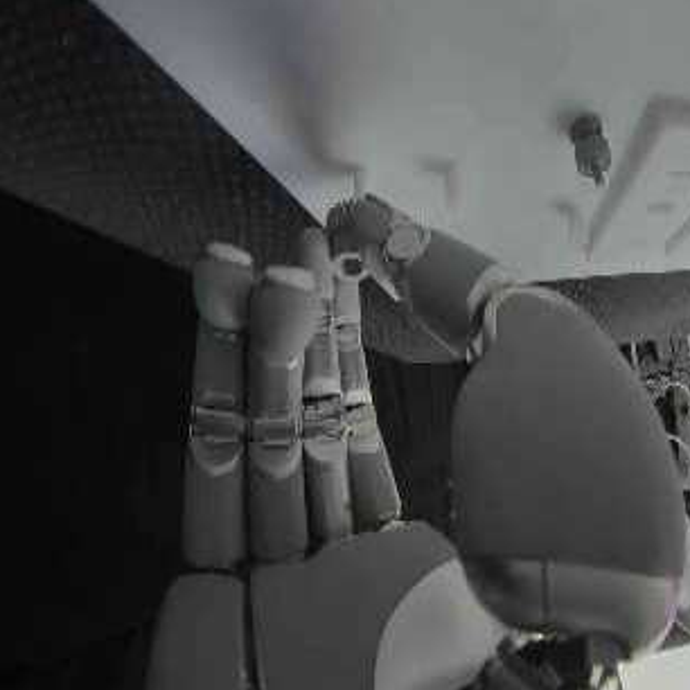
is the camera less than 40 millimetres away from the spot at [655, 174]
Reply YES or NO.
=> NO
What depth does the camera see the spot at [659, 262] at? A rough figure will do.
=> That's 148 millimetres.
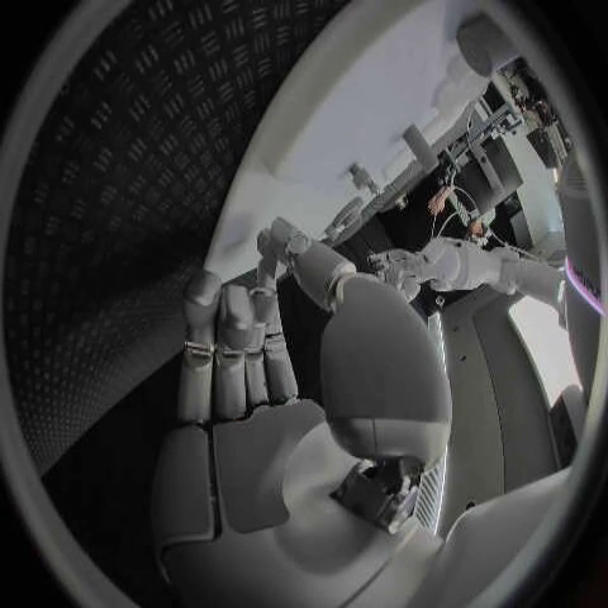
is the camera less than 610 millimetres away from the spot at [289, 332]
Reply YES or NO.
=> NO
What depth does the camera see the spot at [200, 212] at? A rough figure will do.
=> That's 71 millimetres.
